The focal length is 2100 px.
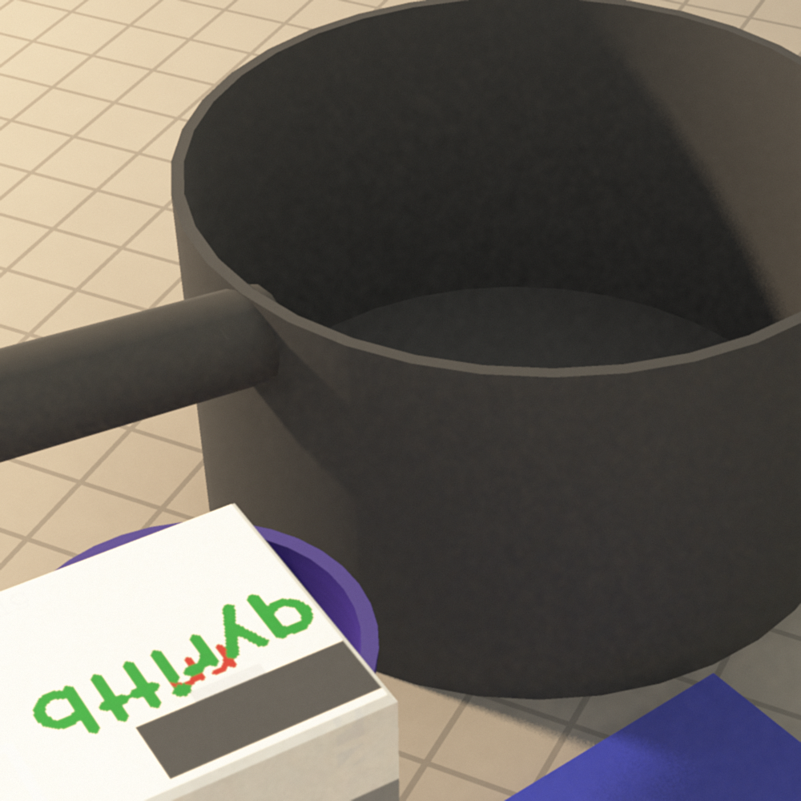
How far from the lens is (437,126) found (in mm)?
576

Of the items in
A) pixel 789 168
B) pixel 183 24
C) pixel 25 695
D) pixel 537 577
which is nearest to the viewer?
pixel 25 695

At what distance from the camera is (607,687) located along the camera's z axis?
0.484 meters

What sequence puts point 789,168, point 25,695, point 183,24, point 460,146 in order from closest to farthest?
point 25,695 < point 789,168 < point 460,146 < point 183,24

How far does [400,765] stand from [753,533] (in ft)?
0.310

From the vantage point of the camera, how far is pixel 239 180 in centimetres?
53.7

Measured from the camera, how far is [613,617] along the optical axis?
470 millimetres

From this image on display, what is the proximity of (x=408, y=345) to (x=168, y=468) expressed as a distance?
0.080 metres

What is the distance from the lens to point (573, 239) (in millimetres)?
599

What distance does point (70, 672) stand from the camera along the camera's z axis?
0.225 metres

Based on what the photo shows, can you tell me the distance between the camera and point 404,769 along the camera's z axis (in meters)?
0.468

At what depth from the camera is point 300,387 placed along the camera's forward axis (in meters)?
0.450

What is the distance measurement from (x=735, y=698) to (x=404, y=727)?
75mm

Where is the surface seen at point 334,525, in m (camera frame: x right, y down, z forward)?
(-0.015, 0.028, 0.470)

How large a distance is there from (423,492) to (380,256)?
155 mm

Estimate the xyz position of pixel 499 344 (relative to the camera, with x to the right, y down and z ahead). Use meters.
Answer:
(0.028, -0.016, 0.588)

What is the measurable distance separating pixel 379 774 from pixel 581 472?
22.0 centimetres

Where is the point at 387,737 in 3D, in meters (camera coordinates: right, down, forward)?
(-0.001, 0.036, 0.224)

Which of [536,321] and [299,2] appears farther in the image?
[299,2]

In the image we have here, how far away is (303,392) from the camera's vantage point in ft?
1.478

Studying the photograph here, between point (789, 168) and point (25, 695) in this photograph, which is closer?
point (25, 695)

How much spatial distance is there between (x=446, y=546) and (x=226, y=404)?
0.063m
